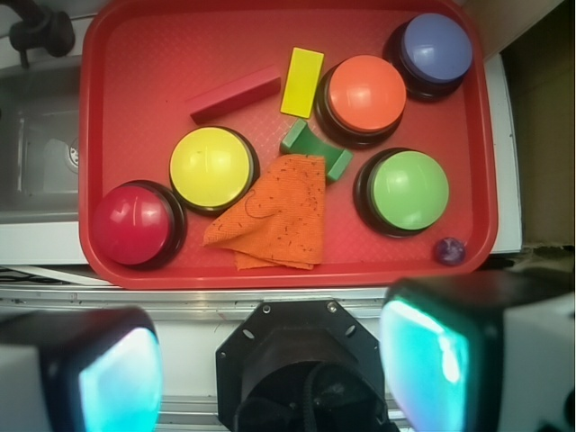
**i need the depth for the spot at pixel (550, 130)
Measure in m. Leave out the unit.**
0.273

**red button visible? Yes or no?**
Yes.

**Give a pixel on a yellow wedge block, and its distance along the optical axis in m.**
(301, 81), 0.280 meters

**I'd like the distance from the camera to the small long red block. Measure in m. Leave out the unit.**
0.265

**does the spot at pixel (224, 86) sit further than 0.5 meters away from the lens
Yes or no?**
No.

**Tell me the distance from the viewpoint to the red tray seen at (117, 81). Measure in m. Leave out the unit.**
0.290

